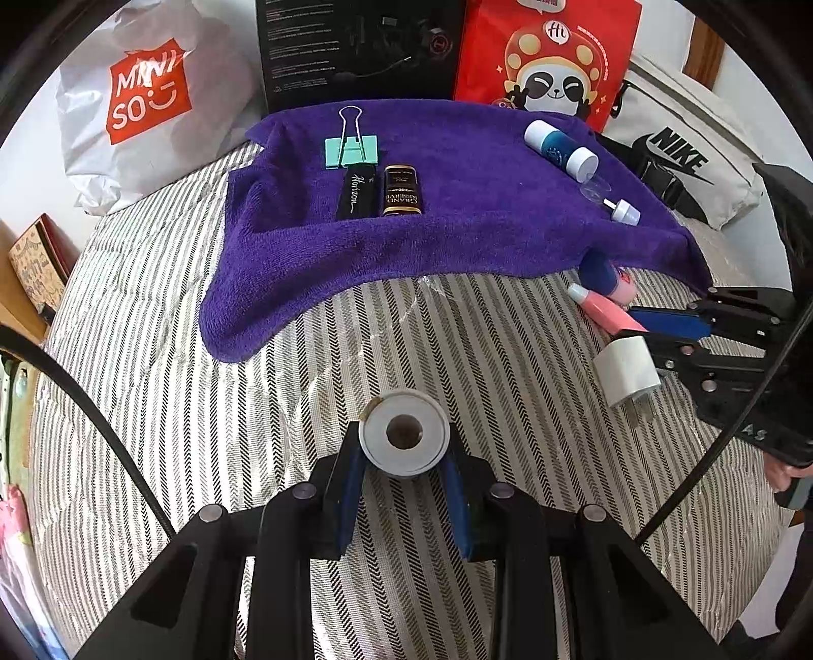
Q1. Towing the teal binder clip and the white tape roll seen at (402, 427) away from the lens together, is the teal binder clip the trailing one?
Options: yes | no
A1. no

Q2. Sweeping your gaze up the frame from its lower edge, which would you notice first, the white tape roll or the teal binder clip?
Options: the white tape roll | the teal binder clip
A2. the white tape roll

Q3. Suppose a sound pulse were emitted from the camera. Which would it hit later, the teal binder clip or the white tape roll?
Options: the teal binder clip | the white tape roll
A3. the teal binder clip

